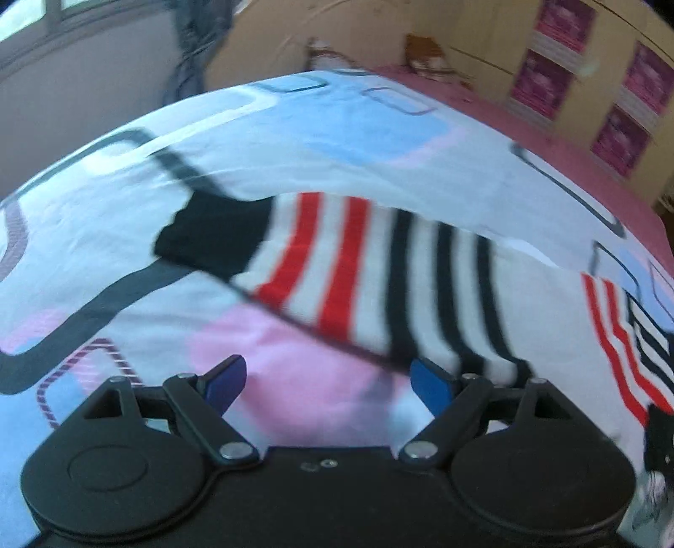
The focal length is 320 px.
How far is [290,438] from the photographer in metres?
0.141

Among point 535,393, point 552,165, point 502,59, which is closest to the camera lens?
point 535,393

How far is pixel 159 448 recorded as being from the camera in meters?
0.054

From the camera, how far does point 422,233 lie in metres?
0.230

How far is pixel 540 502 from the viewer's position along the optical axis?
37 mm

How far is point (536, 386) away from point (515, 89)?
2564 mm

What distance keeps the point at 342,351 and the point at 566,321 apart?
0.672ft

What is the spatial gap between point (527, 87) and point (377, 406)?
255.5 cm

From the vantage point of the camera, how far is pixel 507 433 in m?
0.059

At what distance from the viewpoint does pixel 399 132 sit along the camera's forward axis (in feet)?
1.152

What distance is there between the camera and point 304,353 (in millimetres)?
170

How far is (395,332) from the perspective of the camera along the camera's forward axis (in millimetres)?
180

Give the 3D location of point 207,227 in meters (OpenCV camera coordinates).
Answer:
(-0.088, -0.042, 0.210)

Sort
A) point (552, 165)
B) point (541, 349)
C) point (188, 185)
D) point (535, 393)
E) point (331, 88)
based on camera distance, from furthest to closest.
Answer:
point (552, 165), point (331, 88), point (188, 185), point (541, 349), point (535, 393)

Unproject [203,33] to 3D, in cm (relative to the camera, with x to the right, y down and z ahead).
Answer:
(-33.9, -67.6, 58.5)

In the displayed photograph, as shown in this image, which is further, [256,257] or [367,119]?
[367,119]

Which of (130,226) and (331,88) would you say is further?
(331,88)

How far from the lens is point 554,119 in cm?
163.9

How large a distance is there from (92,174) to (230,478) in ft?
1.029

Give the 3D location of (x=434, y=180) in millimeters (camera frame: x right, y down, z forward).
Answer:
(107, -109, 298)

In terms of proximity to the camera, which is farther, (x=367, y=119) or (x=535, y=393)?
(x=367, y=119)

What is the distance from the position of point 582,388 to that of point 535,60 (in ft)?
8.106

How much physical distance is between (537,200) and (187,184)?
39.7 centimetres
